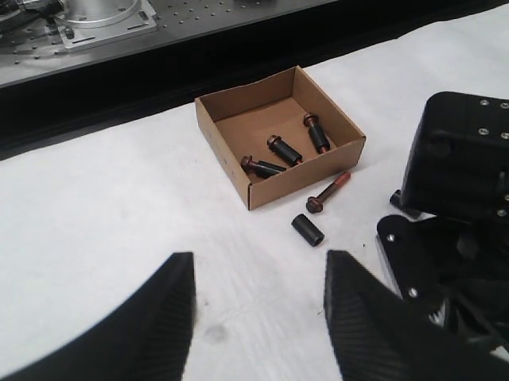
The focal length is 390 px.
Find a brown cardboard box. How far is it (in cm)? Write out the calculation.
Pixel: (306, 170)
Edges: (216, 157), (338, 106)
Span in the image = √((338 - 216)² + (157 - 106)²) = 132 px
True span ≈ 15.8 cm
Distance from the camera = focal length × true span / span in the image = 390 × 15.8 / 132 = 46.7 cm
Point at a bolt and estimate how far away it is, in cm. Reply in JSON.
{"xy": [328, 193], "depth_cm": 44.1}
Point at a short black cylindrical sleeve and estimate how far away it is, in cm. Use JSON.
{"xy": [308, 228], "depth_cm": 40.7}
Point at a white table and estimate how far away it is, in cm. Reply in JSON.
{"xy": [120, 223], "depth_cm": 42.7}
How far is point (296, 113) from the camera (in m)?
0.53
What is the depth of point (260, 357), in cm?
34.3
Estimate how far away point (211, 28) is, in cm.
56.4
